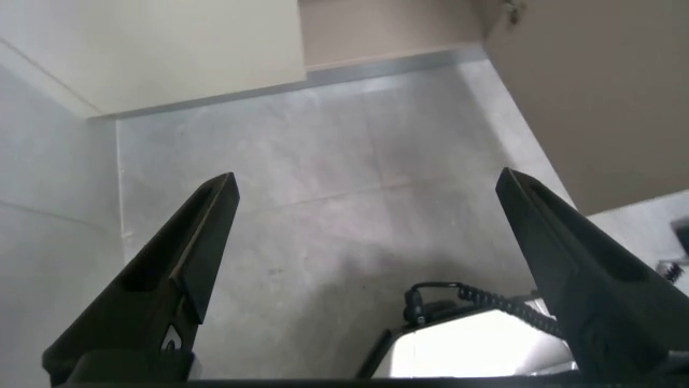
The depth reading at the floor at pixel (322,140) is 0.793 metres.
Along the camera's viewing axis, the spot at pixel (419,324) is 0.483 metres out.
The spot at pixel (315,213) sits 0.753 metres from the camera.
